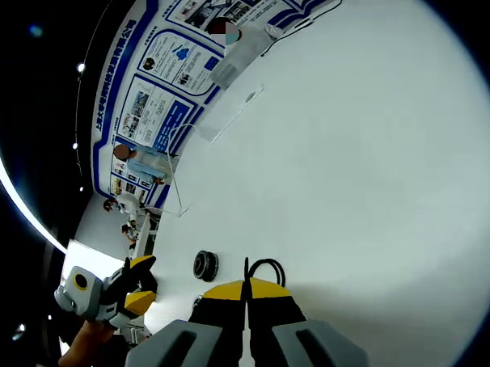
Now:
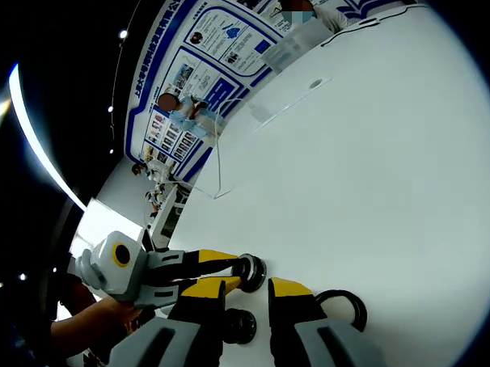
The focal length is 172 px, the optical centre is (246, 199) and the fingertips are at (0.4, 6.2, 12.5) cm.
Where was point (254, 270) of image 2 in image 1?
[206, 263]
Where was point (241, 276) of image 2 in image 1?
[198, 270]
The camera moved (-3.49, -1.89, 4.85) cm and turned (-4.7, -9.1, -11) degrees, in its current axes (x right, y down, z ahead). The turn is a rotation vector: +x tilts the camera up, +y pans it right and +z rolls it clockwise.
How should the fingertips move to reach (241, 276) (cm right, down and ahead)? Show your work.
Match in image 1: (198, 270)
Lens distortion: small
Corrected for the turn = (198, 270) rotated by (4.7, 9.1, 11) degrees = (217, 245)
Shift in y = 245 - 276 = -31 px
Pixels from centre = 245 - 199 = 46 px
Depth = (focal length * move down - pixels from centre * move ahead) / shift = (172 * (-1.89) - 46 * 4.85) / (-31) = (-325.08 - 223.1) / (-31) = -548.18 / (-31) = 17.7 cm
Right of the camera: about -0.6 cm
Down from the camera: about 8.6 cm
From the fingertips = (right, down, depth) - fingertips = (-0.6, 8.6, 17.7) - (0.4, 6.2, 12.5) = (-1.0, 2.4, 5.2) cm
Is that point where the fingertips would close? no
